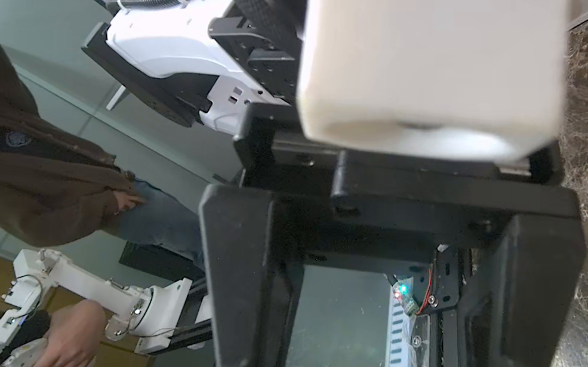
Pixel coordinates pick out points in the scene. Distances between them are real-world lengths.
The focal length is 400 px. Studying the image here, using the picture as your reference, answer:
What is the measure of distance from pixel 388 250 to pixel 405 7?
117 mm

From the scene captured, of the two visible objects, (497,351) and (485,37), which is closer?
(485,37)

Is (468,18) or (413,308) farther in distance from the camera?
(413,308)

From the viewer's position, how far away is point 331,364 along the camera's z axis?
57.9 cm

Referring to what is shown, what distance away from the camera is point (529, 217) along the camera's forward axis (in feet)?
0.327

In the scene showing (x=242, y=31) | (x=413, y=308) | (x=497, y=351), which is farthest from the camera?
(x=413, y=308)

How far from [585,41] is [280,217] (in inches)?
21.98

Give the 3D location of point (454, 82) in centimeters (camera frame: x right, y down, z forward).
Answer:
(1.8, -1.0, 4.1)

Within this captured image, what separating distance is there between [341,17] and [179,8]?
0.298 m

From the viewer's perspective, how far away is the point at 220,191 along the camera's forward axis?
0.115 metres

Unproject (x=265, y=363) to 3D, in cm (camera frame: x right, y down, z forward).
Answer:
(-0.6, 4.2, 10.8)

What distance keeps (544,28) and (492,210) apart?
0.241 ft

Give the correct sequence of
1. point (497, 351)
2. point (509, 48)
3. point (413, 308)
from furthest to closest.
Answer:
1. point (413, 308)
2. point (497, 351)
3. point (509, 48)

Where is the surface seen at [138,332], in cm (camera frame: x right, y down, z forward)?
(-34.0, 31.6, 103.8)

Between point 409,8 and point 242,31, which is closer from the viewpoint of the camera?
point 409,8

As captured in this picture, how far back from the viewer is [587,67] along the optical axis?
17.45 inches

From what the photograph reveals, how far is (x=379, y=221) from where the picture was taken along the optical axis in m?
0.121

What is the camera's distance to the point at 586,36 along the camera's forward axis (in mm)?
466

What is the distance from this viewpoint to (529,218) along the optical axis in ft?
0.326

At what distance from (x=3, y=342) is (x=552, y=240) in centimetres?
94.1

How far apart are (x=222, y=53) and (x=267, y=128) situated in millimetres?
148

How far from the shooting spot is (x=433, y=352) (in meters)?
0.451

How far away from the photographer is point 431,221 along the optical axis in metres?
0.115
